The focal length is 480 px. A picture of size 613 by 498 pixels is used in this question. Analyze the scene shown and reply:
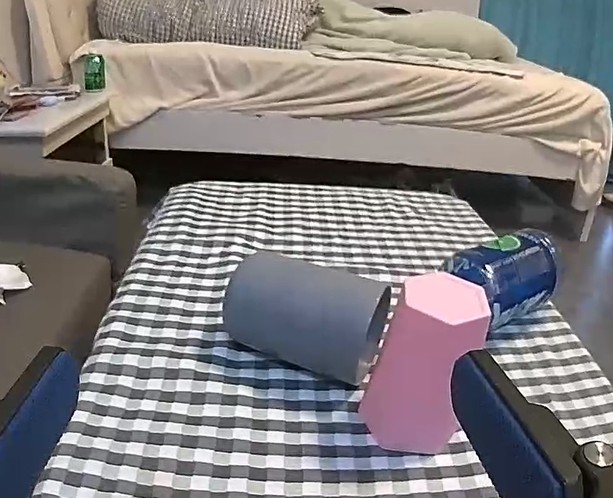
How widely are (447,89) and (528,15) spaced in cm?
190.1

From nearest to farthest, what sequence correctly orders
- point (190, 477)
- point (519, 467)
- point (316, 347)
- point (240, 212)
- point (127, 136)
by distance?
1. point (519, 467)
2. point (190, 477)
3. point (316, 347)
4. point (240, 212)
5. point (127, 136)

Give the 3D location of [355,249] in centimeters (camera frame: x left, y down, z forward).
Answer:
(-5.1, 0.0, 50.1)

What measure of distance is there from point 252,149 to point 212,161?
1.060 ft

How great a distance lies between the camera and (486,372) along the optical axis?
10.0 cm

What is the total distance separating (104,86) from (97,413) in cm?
133.5

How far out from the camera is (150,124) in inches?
59.43

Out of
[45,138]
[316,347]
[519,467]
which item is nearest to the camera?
[519,467]

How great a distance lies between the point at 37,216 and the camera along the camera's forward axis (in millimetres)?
823

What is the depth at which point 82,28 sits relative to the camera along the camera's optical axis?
1508mm

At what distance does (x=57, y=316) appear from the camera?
0.66 m

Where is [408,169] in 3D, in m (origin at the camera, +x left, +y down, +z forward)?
(-0.407, -0.313, 1.877)

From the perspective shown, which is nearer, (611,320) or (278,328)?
(278,328)

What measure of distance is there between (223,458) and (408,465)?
109 mm

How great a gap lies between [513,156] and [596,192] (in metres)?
0.39

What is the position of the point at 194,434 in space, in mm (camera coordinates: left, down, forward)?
(65, 112, 269)

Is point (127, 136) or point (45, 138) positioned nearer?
point (45, 138)

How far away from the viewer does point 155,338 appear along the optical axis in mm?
345

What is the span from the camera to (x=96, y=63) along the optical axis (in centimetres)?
128.7

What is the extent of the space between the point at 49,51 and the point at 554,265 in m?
1.61

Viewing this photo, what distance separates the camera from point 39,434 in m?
0.08

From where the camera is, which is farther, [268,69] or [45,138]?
[268,69]

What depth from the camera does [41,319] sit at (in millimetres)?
649
